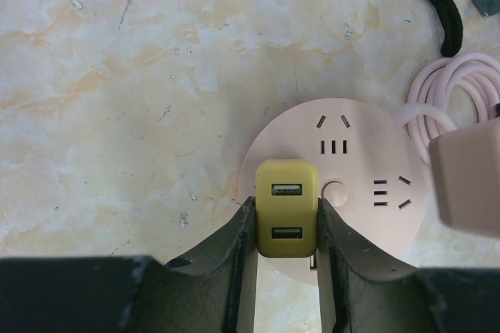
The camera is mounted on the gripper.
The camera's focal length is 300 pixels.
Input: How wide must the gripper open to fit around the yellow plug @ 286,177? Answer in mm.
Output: 25 millimetres
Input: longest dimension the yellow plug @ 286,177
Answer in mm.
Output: 39 millimetres
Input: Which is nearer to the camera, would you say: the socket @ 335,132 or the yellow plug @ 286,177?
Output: the yellow plug
